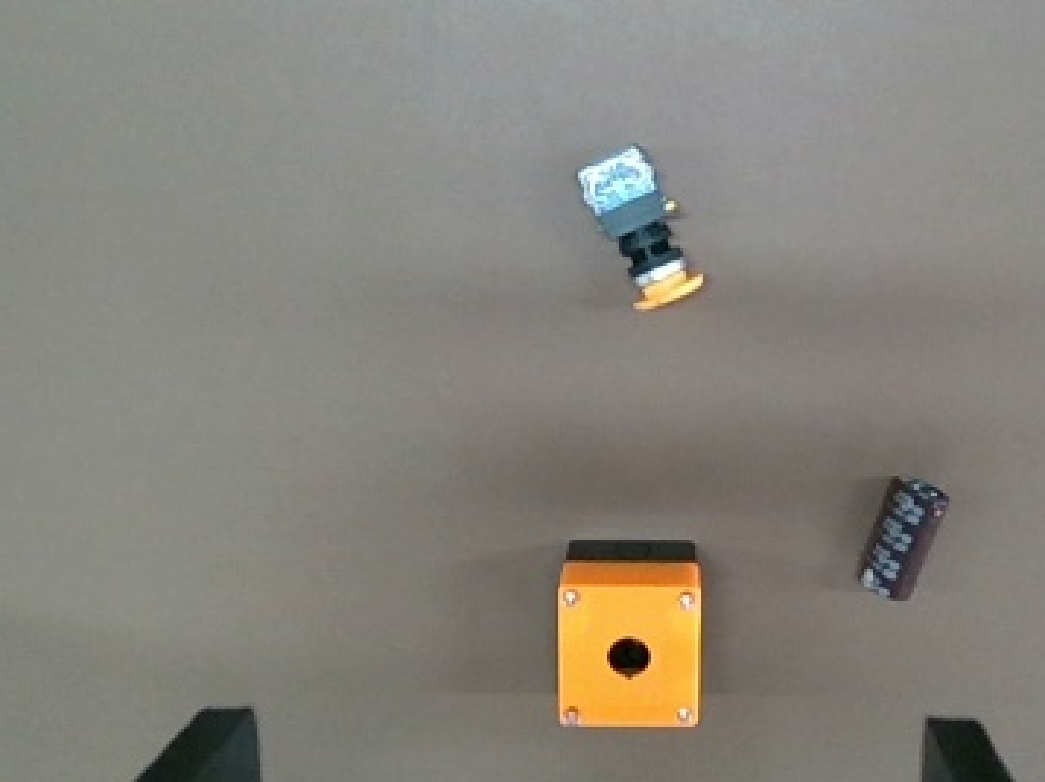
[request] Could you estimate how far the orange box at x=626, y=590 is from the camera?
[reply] roughly 57.0 cm
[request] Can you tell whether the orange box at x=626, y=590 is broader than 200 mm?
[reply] no
